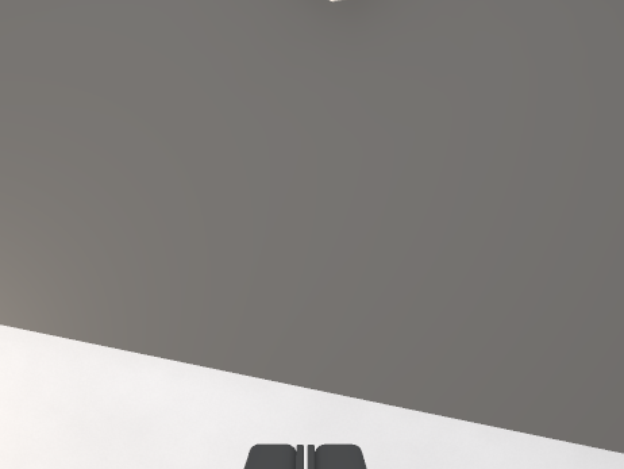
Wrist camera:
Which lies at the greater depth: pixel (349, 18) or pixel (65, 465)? pixel (65, 465)
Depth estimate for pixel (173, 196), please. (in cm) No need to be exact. 20cm
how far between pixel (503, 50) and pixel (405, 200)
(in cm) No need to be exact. 5cm
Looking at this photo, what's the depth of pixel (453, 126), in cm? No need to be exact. 20cm
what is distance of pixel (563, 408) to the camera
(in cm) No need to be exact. 22cm
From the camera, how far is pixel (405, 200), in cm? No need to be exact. 20cm
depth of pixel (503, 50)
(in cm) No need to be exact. 19cm
